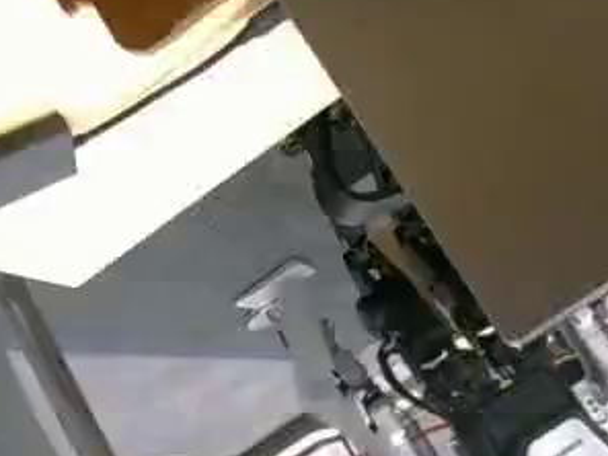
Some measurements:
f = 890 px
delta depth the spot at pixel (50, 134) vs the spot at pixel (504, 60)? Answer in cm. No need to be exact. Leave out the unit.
11
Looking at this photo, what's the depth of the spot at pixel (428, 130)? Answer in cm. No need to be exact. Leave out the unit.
39
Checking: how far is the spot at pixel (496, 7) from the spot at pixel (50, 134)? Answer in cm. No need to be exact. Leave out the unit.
25
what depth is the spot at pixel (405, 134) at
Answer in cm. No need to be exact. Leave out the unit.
40
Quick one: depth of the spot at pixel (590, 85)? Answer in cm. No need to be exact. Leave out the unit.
36
